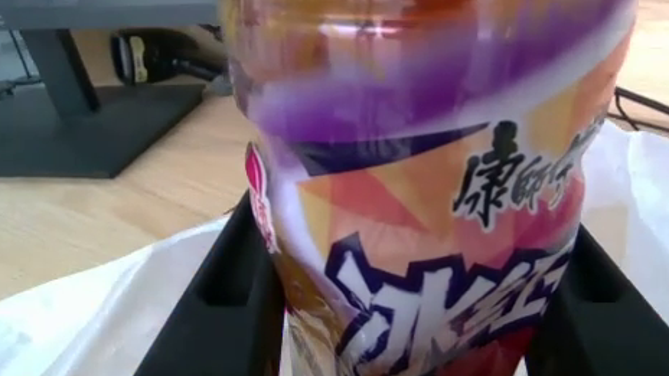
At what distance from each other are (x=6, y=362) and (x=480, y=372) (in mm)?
123

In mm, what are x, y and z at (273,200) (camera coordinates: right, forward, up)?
(-10, 75, -2)

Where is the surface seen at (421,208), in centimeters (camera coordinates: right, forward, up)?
(1.2, 6.4, -0.3)

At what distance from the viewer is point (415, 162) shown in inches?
2.40

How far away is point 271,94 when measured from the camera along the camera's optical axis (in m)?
0.064

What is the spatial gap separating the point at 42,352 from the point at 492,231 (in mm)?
128

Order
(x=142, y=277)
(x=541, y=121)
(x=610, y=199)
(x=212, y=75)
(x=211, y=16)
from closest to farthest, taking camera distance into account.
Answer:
(x=541, y=121)
(x=142, y=277)
(x=610, y=199)
(x=211, y=16)
(x=212, y=75)

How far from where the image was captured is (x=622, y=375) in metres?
0.065

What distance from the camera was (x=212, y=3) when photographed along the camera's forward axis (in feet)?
1.222

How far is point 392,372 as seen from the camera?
0.080m

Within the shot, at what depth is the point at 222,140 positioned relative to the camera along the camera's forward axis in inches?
17.41

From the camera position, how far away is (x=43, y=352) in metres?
0.134

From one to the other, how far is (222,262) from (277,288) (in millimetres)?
12

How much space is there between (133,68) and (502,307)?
59.5 cm

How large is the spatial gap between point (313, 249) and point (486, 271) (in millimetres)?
26

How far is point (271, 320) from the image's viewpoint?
86 mm

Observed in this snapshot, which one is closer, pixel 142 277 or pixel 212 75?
pixel 142 277

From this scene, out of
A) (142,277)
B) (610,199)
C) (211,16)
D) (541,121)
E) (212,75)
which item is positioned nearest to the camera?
(541,121)

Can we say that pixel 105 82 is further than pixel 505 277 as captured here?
Yes

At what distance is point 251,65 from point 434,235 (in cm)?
3.5

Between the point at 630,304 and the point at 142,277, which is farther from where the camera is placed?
the point at 142,277

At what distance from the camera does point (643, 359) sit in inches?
2.64

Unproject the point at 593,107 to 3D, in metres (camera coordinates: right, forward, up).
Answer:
(0.036, 0.064, 0.011)
